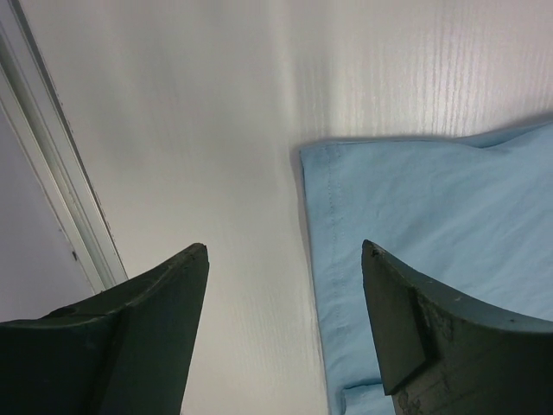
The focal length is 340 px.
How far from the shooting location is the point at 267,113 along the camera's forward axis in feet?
0.60

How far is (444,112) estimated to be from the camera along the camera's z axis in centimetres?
18.9

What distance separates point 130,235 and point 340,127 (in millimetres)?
145

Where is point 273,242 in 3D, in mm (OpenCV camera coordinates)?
(-5, 22, 221)

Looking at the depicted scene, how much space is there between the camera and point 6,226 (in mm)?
196

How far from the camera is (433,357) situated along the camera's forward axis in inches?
2.98

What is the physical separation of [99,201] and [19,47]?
0.09 metres

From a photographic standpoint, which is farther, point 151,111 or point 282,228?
point 282,228

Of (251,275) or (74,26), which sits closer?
(74,26)

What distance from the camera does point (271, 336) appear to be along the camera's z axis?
0.849 feet

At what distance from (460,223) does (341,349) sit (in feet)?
0.43

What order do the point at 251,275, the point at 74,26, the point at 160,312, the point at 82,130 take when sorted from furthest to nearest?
1. the point at 251,275
2. the point at 82,130
3. the point at 74,26
4. the point at 160,312

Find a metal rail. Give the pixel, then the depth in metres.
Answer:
[52, 191], 0.197 metres

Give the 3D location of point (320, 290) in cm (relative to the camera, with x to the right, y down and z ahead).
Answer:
(2.8, 5.8, 23.9)

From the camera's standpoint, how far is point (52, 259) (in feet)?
0.71

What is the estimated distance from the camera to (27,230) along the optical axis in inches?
8.04

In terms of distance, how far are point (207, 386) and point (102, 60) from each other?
9.92 inches

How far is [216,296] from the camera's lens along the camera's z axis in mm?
238
